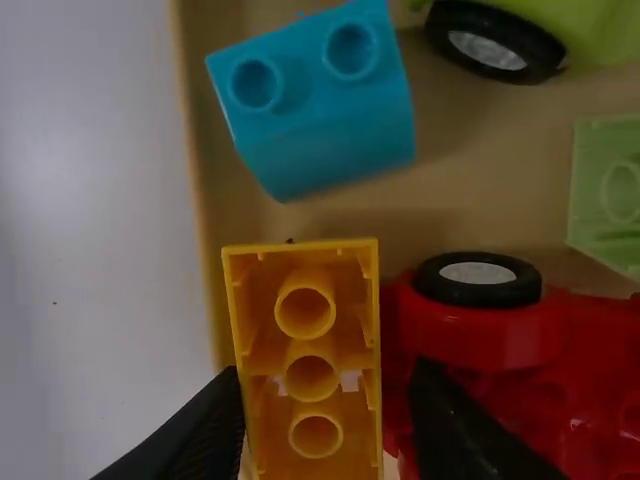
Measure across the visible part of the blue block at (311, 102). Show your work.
Actual size ≈ 3.2 cm
Edge pixels: (228, 127), (405, 74)
Size in pixels = √((405 - 228)² + (127 - 74)²) = 185 px
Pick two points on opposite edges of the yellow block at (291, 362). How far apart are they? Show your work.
Actual size ≈ 2.9 cm
Edge pixels: (237, 365), (378, 359)
Size in pixels = √((378 - 237)² + (365 - 359)²) = 141 px
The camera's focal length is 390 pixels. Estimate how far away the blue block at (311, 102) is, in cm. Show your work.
Depth = focal length × actual size / size in pixels = 390 × 3.2 / 185 = 6.7 cm
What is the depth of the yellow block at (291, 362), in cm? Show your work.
Depth = focal length × actual size / size in pixels = 390 × 2.9 / 141 = 8.0 cm
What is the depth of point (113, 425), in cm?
12.9
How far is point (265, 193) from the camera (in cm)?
10.4
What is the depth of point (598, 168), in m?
0.090
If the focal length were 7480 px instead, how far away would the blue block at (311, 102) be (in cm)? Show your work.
Depth = focal length × actual size / size in pixels = 7480 × 3.2 / 185 = 129.4 cm
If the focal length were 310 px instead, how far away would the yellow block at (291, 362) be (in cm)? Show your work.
Depth = focal length × actual size / size in pixels = 310 × 2.9 / 141 = 6.4 cm
